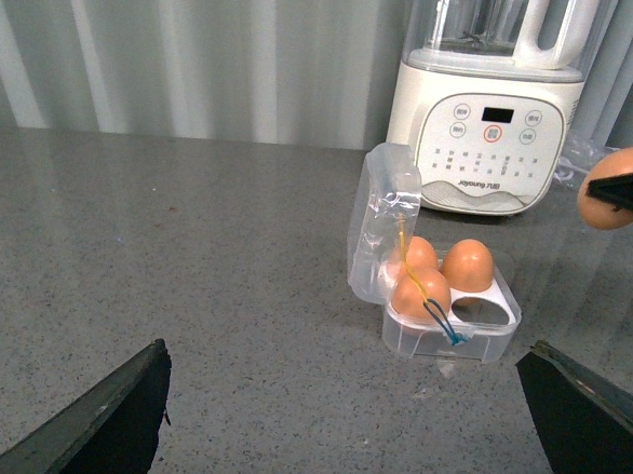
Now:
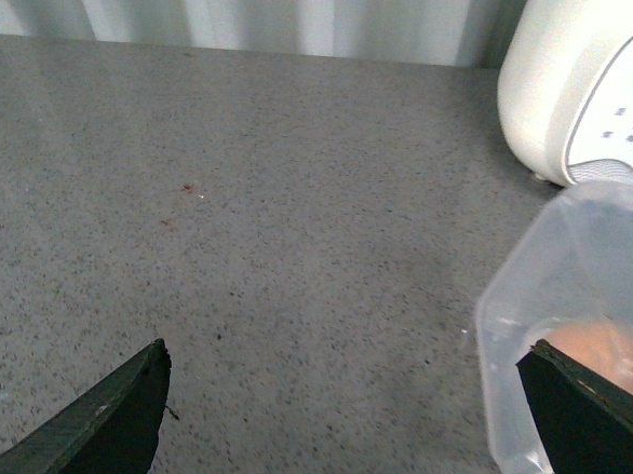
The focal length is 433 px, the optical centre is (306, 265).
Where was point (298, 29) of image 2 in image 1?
[252, 125]
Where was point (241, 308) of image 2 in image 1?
[211, 264]
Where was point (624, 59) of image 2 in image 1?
[431, 121]
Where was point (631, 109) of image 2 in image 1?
[442, 149]
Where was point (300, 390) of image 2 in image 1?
[249, 298]
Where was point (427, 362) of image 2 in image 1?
[329, 285]
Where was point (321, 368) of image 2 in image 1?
[263, 289]
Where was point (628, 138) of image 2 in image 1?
[446, 167]
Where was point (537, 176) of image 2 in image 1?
hidden
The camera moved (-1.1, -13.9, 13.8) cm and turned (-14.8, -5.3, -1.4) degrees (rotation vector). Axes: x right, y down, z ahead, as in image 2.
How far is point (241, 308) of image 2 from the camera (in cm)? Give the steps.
Same point in image 1: (211, 264)
Lens distortion: small
With the camera's turn undone = (211, 264) rotated by (14.8, 5.3, 1.4) degrees = (251, 148)
Shift in y = 148 - 308 = -160 px
Pixels from centre = 148 - 265 = -117 px
Depth = (focal length * move down - pixels from centre * move ahead) / shift = (433 * (-13.9) - (-117) * 13.8) / (-160) = (-6018.7 - (-1614.6)) / (-160) = -4404.1 / (-160) = 27.5 cm
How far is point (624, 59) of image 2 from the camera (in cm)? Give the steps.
Same point in image 1: (431, 121)
Lens distortion: small
With the camera's turn undone = (431, 121) rotated by (14.8, 5.3, 1.4) degrees = (502, -22)
Shift in x = 502 - 624 = -122 px
Pixels from centre = 502 - 306 = 196 px
Depth = (focal length * move right - pixels from centre * move ahead) / shift = (433 * (-1.1) - 196 * 13.8) / (-122) = (-476.3 - 2704.8) / (-122) = -3181.1 / (-122) = 26.1 cm
